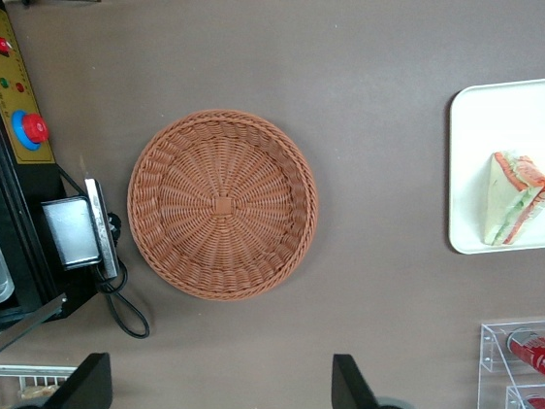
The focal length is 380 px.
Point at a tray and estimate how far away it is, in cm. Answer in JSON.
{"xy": [483, 118], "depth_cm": 58.4}
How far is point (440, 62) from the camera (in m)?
0.572
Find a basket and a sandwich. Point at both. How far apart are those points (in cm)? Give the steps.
Basket: at (220, 204), depth ~ 61.0 cm
Sandwich: at (514, 198), depth ~ 52.8 cm
Gap across the image ~ 42.2 cm
Depth gap = 61.0 - 52.8 = 8.2 cm
Straight-line distance = sqrt(gap across the image**2 + depth gap**2) = sqrt(42.2**2 + 8.2**2) = 43.0 cm
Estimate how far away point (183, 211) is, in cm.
61.7
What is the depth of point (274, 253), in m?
0.617
